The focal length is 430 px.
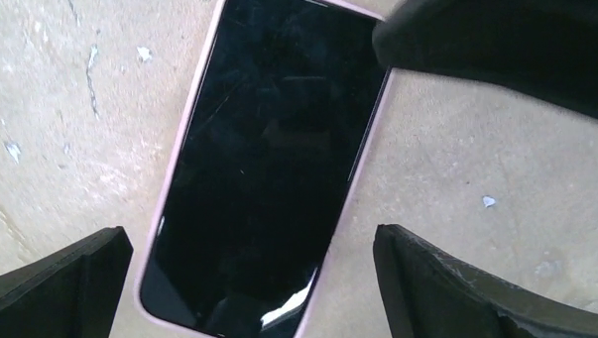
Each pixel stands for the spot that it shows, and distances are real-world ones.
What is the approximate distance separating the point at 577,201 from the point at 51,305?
0.699 ft

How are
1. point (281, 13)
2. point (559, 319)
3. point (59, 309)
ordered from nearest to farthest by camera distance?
point (559, 319)
point (59, 309)
point (281, 13)

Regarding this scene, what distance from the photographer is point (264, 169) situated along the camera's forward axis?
6.80 inches

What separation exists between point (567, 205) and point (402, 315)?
0.122m

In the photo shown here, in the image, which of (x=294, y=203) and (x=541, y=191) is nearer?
(x=294, y=203)

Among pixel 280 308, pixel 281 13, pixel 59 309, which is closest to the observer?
pixel 59 309

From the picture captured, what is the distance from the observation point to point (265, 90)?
16.7 cm

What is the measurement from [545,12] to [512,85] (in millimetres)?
19

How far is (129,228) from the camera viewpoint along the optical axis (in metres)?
0.185

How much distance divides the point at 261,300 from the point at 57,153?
0.108 m

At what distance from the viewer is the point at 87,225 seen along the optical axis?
184 mm

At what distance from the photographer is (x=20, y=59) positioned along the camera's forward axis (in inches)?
6.67

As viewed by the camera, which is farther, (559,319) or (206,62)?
(206,62)

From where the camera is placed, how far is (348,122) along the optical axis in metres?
0.172

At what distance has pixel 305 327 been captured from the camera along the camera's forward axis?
20.1 cm

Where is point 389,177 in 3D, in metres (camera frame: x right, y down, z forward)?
(0.040, 0.004, 0.191)

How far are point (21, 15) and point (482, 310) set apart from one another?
193 mm

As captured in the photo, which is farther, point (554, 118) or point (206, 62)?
point (554, 118)

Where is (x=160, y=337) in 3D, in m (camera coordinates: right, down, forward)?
(-0.065, 0.079, 0.196)

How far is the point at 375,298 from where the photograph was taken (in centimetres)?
20.1

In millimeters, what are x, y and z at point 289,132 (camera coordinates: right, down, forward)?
(-4, -15, 171)

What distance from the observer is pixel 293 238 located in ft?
0.586

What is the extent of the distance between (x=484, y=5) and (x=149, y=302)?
0.165 metres
